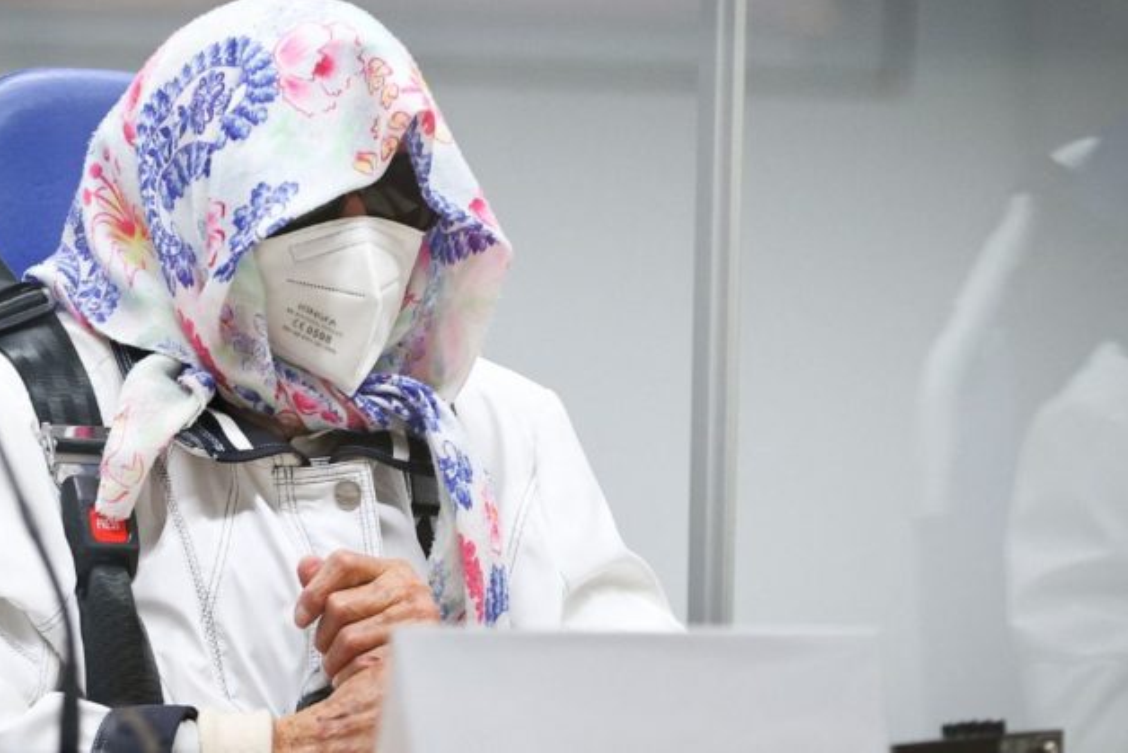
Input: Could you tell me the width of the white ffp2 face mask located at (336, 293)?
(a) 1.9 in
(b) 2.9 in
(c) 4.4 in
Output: (c)
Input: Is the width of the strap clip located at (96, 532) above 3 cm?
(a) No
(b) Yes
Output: (b)
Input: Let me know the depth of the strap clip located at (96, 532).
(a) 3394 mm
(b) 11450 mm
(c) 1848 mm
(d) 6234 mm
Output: (c)
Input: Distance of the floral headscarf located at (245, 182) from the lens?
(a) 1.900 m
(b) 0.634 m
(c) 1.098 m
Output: (a)
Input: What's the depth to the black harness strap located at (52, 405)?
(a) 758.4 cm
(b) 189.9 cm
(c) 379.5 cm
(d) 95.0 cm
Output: (b)
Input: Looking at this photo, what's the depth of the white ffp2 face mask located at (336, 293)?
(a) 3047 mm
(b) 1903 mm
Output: (b)
